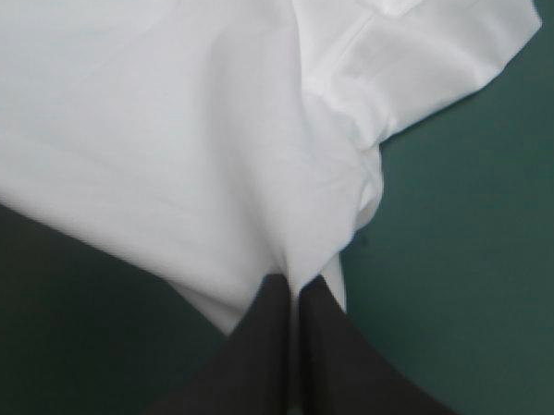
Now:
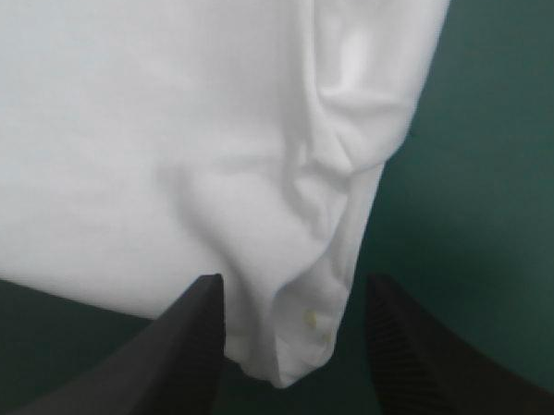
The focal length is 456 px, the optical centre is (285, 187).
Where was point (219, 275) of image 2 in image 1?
on the gripper
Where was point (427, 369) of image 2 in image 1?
on the gripper
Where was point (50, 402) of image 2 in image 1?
on the gripper
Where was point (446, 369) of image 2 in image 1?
on the gripper
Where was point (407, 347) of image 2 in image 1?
on the gripper
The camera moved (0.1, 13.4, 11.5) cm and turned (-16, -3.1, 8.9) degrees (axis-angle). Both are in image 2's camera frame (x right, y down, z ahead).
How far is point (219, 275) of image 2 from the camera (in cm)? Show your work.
Same point in image 1: it moves with the camera, so can't triangulate
Estimated depth: about 11.8 cm
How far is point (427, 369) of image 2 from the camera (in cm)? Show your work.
Same point in image 1: it moves with the camera, so can't triangulate
Estimated depth: about 7.5 cm
